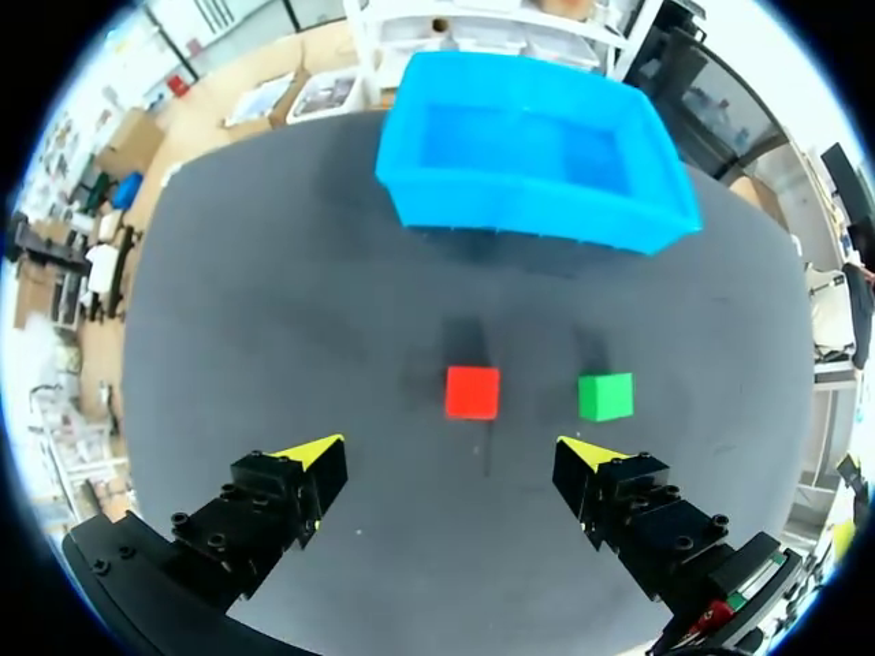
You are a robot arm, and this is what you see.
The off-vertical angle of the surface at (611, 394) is 88 degrees.
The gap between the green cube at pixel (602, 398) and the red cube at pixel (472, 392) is 6.5 centimeters.
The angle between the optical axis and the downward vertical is 8 degrees.
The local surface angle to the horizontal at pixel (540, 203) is 83 degrees.
